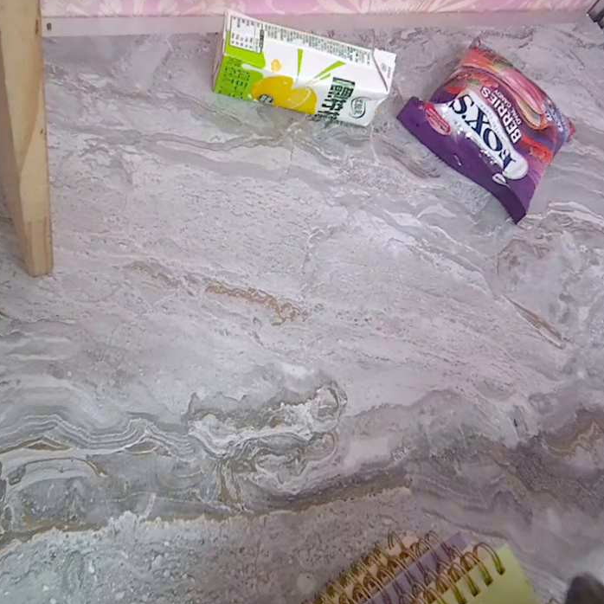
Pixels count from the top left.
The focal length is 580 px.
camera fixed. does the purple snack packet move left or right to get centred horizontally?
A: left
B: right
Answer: A
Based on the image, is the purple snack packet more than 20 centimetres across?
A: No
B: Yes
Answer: A
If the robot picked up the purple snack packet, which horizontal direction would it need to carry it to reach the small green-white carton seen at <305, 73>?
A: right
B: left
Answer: B
